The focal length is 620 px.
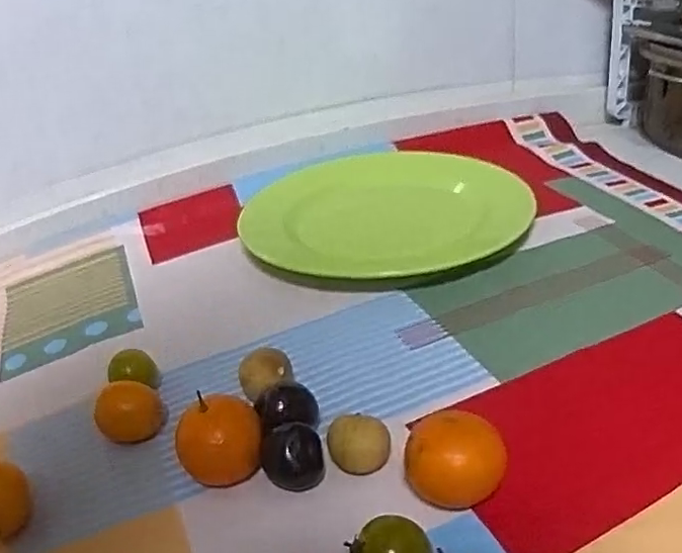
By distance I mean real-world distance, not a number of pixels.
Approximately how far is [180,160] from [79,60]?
0.13 m

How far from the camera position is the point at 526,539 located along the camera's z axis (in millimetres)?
213

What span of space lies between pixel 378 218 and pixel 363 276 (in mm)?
104

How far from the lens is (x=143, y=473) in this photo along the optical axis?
26.9cm

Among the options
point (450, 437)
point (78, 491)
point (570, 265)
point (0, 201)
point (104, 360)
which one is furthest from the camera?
point (0, 201)

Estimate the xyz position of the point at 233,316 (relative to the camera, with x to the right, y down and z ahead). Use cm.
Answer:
(-6.6, 2.3, 37.5)

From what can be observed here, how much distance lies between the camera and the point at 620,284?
1.178 ft

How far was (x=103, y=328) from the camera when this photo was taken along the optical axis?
1.265ft

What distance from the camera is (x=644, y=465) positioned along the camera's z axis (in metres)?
0.23

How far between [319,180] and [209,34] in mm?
157

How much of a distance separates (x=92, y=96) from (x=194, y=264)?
0.569 ft

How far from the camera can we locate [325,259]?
1.315ft

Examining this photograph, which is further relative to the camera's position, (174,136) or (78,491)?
(174,136)

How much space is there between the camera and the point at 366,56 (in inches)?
21.51

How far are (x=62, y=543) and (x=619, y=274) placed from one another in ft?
1.15

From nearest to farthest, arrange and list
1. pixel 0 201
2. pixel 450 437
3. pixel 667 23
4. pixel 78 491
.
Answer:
pixel 450 437
pixel 78 491
pixel 0 201
pixel 667 23

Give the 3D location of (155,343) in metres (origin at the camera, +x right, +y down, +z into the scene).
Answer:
(-0.112, 0.037, 0.364)

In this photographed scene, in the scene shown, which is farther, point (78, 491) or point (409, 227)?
point (409, 227)

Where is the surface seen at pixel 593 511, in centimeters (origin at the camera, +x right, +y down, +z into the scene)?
(9.9, 9.1, 21.8)

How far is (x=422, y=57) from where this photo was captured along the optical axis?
56.6 centimetres

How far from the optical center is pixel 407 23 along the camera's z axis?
545mm

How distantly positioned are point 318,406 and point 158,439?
0.08m

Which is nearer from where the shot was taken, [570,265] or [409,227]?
[570,265]
